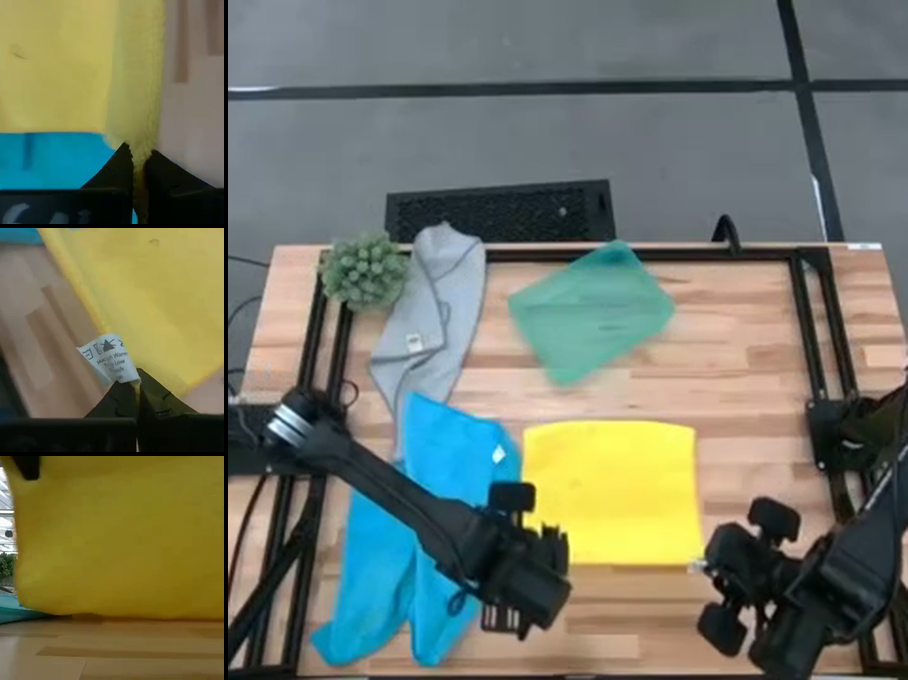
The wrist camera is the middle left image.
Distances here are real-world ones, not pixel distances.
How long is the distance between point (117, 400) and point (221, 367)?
22.5 cm

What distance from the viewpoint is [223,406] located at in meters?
0.239

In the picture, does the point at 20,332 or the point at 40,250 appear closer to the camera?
the point at 20,332

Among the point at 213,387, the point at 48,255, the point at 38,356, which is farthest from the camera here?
the point at 48,255

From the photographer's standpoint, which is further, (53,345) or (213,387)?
(53,345)

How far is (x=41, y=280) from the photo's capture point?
32.2 centimetres

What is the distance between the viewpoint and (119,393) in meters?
0.074

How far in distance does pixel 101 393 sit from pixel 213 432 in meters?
0.236

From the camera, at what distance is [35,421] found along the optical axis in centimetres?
3.5

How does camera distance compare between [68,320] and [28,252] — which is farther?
[28,252]

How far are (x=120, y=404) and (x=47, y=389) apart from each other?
0.232 metres

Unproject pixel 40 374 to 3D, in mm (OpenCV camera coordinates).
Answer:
(-101, 48, 281)

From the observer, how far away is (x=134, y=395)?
8.0cm

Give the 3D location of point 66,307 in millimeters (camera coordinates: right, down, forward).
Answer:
(-68, -49, 303)

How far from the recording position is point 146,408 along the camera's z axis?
7.4 centimetres

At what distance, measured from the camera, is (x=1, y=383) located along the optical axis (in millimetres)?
286

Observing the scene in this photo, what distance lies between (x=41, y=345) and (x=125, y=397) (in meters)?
0.246

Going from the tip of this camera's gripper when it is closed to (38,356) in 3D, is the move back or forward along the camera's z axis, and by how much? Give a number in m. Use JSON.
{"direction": "forward", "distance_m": 0.180}

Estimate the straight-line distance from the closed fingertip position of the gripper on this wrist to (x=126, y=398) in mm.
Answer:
38

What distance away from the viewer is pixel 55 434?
0.035m

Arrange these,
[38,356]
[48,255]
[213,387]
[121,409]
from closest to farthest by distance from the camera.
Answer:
[121,409]
[213,387]
[38,356]
[48,255]

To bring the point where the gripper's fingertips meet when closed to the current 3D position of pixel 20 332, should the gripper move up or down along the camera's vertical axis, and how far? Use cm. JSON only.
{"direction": "up", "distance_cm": 3.1}

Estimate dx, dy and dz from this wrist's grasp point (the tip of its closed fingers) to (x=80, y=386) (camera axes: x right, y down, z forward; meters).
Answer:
(-0.051, 0.043, 0.160)

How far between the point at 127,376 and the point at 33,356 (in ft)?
0.767

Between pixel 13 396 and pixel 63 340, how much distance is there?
0.345ft

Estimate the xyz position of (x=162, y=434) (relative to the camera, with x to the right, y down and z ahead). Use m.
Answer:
(0.015, 0.027, 0.059)

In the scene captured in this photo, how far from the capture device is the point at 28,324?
30.4cm
